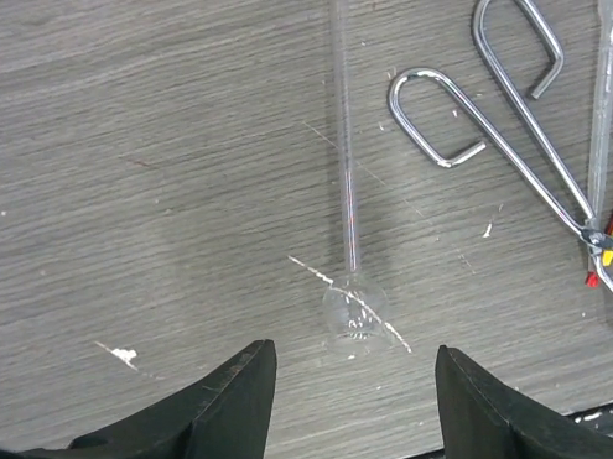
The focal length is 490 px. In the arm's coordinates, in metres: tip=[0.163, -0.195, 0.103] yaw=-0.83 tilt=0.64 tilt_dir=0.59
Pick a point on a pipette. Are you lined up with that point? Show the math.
Pipette: at (356, 302)
Going straight down, the gripper lands at: (333, 286)
Gap right in the picture ≈ 0.012 m
Gap up in the picture ≈ -0.009 m
Picture right, in the arm's axes = (cos(yaw), sin(yaw)) = (cos(-0.83), sin(-0.83)) = (0.675, -0.738)
Picture up, in the arm's axes = (-sin(yaw), cos(yaw)) = (0.738, 0.675)
Move = gap right × picture right + gap up × picture up = 0.012 × (0.675, -0.738) + (-0.009) × (0.738, 0.675) = (0.001, -0.015) m
Target = tip + move = (0.163, -0.195) + (0.001, -0.015) = (0.164, -0.210) m
Length of the move = √(0.001² + (-0.015)²) = 0.015 m
Lined up (within 0.02 m)? 0.015 < 0.02, so yes
